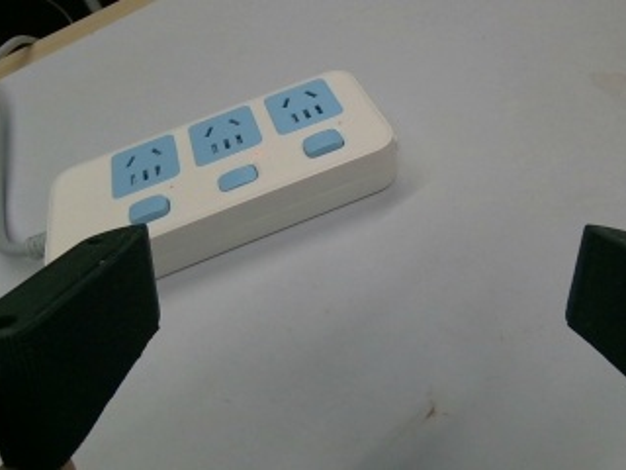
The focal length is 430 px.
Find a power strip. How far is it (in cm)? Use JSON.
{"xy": [222, 165], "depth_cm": 19.8}
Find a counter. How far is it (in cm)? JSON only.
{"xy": [505, 118], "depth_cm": 22.6}
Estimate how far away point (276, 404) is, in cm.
16.0
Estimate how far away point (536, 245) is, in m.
0.18
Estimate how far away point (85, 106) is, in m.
0.31
